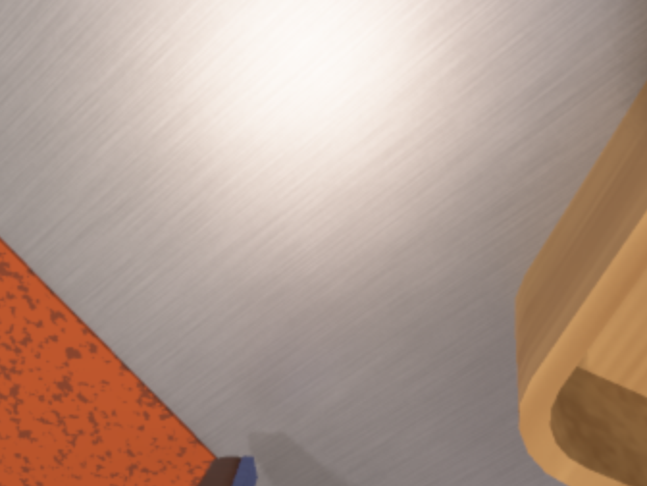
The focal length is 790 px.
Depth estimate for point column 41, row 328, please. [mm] 168
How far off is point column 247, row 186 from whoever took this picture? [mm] 145
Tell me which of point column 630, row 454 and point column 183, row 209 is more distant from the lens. point column 183, row 209
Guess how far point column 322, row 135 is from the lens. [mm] 138
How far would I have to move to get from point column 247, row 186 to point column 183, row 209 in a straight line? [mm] 13
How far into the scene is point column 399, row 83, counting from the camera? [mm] 131
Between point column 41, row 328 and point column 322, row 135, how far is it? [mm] 72
